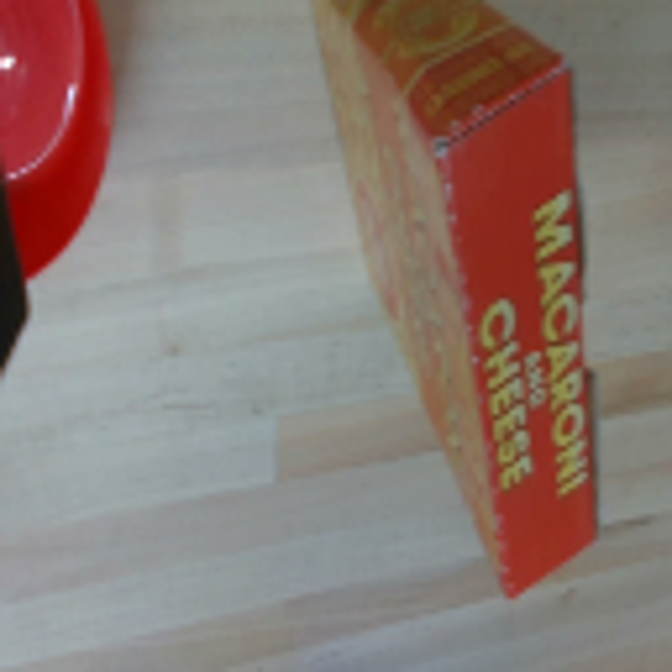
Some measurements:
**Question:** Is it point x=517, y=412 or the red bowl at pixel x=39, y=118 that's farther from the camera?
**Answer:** The more distant is the red bowl at pixel x=39, y=118.

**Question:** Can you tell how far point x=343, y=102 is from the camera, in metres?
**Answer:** Roughly 0.286 m from the viewpoint.

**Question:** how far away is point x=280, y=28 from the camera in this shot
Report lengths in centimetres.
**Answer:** Roughly 30.3 cm from the viewpoint.

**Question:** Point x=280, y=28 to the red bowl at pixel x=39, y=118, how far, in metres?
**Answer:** Close to 0.112 m.

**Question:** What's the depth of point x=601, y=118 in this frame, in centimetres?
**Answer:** Close to 36.0 cm.

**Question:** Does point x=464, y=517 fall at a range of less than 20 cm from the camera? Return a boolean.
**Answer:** False

